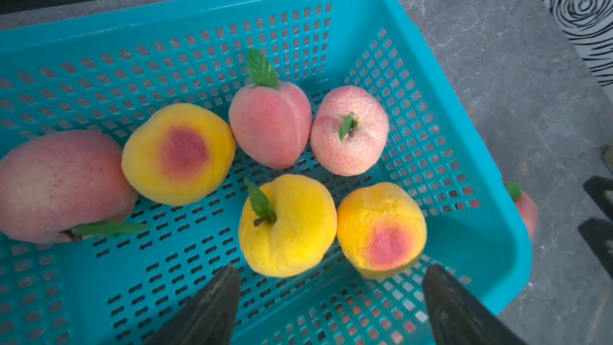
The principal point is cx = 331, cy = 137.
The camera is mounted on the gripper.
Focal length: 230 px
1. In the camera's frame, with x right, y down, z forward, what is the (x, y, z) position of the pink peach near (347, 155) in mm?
(15, 10, 197)
